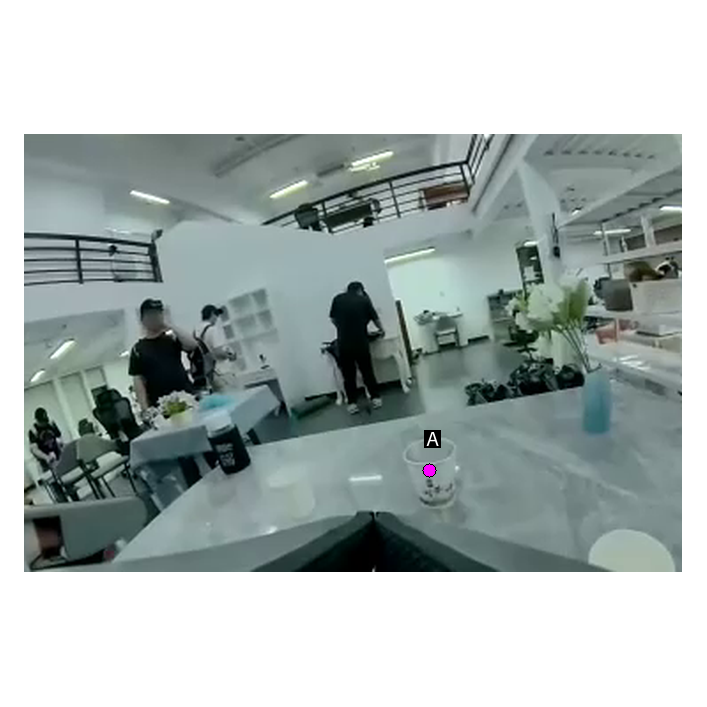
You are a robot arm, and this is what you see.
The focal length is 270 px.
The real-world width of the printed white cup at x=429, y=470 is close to 3in.
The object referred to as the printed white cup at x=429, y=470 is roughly 4in long.
